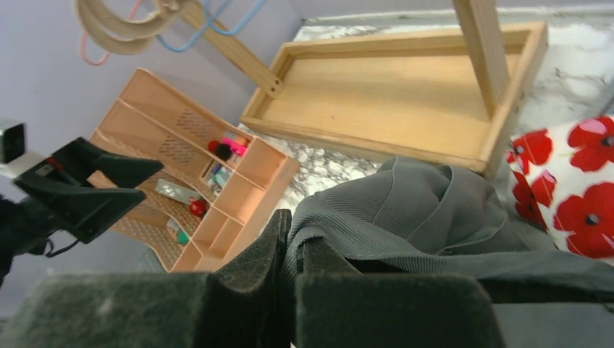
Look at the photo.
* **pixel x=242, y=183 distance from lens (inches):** 25.6
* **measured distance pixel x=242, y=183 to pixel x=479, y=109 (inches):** 17.6
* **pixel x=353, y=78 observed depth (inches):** 26.2
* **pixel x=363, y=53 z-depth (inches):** 26.1
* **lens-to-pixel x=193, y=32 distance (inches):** 29.9
